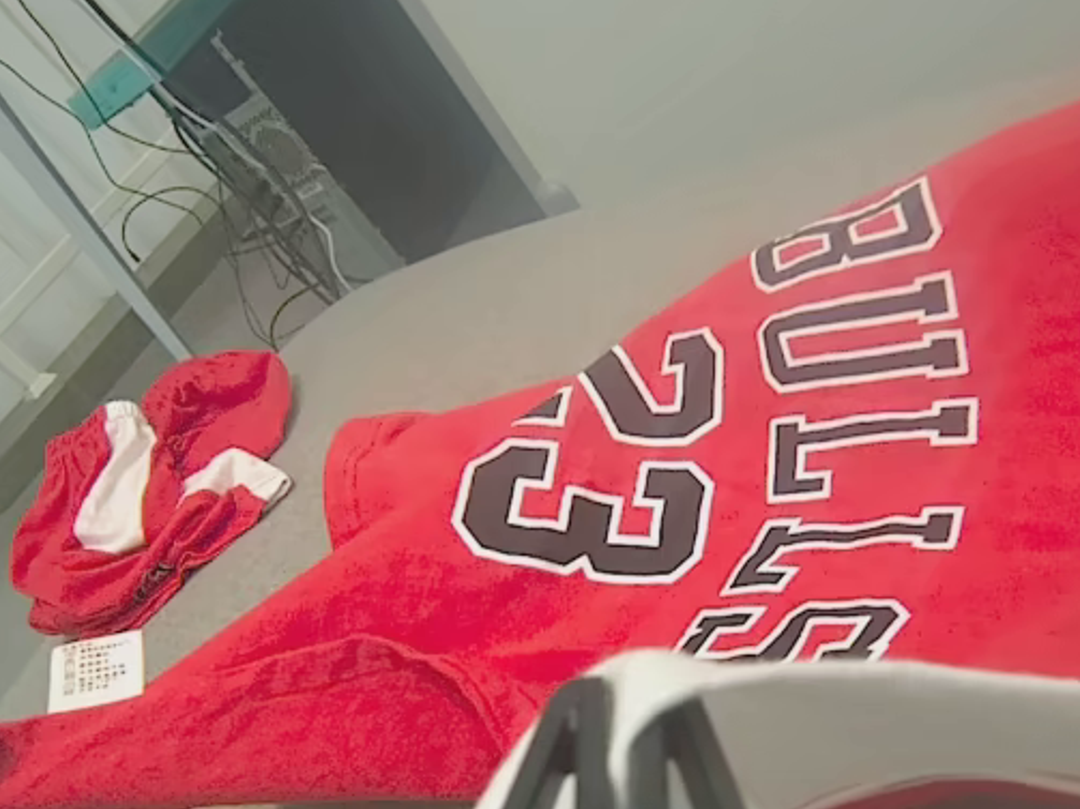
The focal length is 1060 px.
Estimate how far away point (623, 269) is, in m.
0.496
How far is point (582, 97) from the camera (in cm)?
85.6
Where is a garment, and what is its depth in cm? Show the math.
Pixel: (159, 486)
Endpoints: (28, 594), (282, 366)
Size in pixels = √((282 − 28)² + (594 − 366)²) = 341 px
Actual size ≈ 18.3 cm
Distance from the camera = focal length × actual size / size in pixels = 1060 × 18.3 / 341 = 56.9 cm
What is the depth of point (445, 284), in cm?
61.5
